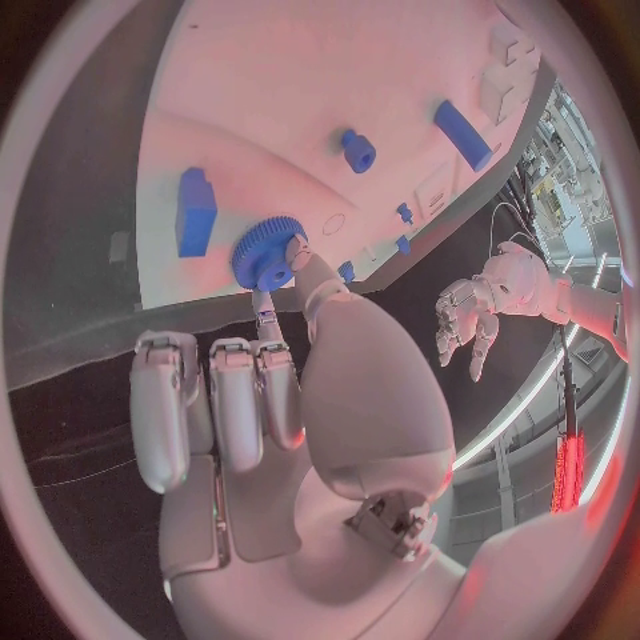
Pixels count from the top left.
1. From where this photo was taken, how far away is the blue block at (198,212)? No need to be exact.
2 inches.
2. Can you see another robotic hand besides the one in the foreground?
Yes, there is a second robotic hand on the right side of the view.
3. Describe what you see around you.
A large robotic hand in the foreground is reaching toward a pale, pinkish-looking table with several blue parts scattered on it. A second robotic hand hangs off to the right, with bright strips of light and equipment behind it. The whole view is framed by a round, distorted edge.
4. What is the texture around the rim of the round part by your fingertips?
Ridged with small teeth
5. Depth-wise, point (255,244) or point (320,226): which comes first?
Point (255,244).
